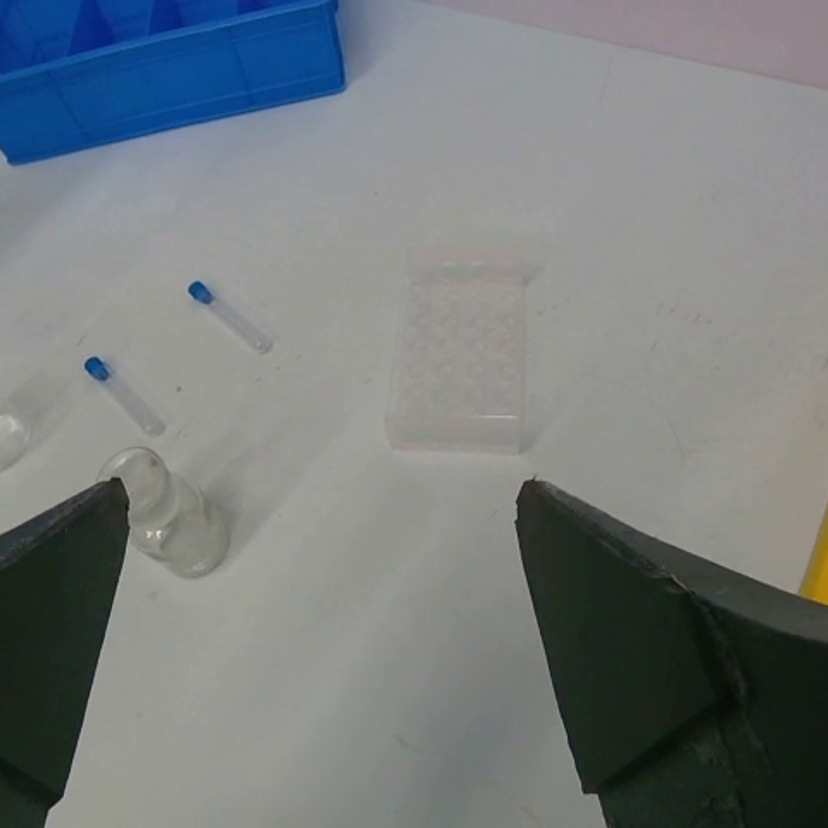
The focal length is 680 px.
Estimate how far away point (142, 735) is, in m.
0.36
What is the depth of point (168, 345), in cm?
49.4
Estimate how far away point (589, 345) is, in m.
0.42
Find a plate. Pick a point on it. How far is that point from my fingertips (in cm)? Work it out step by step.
Where the fingertips would meet: at (321, 494), depth ≈ 14.9 cm
Plate: at (463, 351), depth ≈ 43.6 cm
Forward = object depth − fingertip depth = 43.6 − 14.9 = 28.7 cm
Right of the fingertips ≈ 8.9 cm
Down from the fingertips ≈ -6.0 cm
Total distance = √(forward² + right² + down²) = √(28.7² + 8.9² + (-6.0)²) = 30.6 cm
